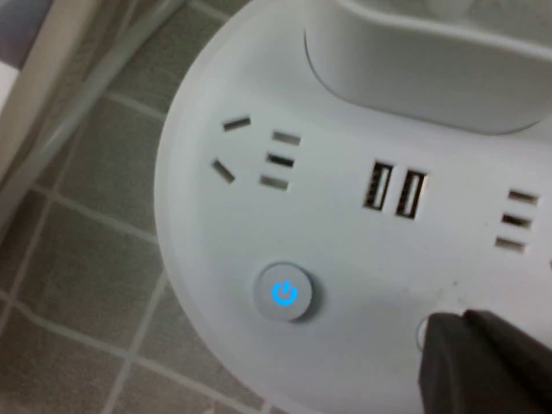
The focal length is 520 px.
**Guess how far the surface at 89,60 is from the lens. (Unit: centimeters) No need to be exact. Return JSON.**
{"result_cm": 17}

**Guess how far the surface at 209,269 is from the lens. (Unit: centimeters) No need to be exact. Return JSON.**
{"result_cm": 14}

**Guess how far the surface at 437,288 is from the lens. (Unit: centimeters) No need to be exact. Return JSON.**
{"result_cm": 14}

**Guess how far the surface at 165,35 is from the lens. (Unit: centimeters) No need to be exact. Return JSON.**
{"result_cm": 17}

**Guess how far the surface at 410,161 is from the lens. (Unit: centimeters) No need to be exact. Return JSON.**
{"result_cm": 14}

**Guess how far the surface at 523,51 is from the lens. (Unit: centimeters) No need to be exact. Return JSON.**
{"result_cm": 8}

